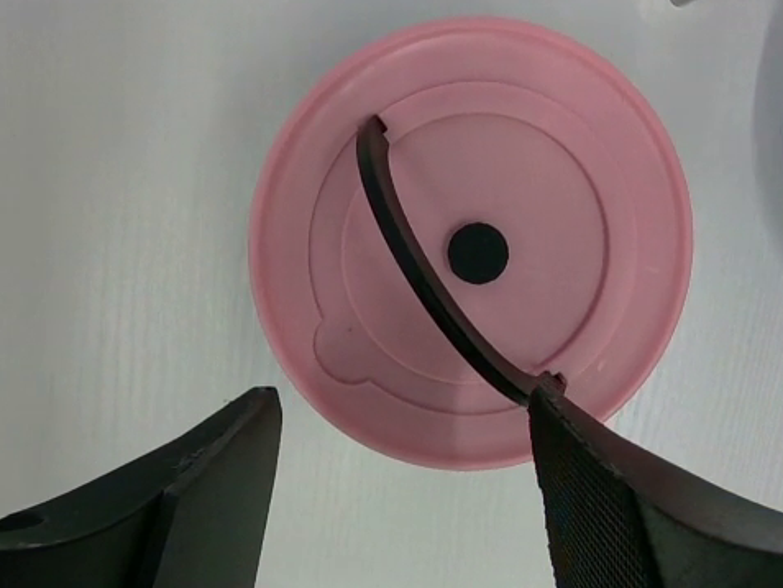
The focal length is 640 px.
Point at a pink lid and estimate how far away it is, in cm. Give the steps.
Position in the image: (521, 137)
Edge pixels: (368, 46), (537, 371)
Apparent span = √((537 − 368)² + (371 − 46)²) = 366 px
Real span ≈ 9.8 cm
Depth = focal length × real span / apparent span = 640 × 9.8 / 366 = 17.1 cm
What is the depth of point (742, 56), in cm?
23.8
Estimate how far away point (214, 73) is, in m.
0.231
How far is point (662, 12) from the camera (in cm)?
23.4
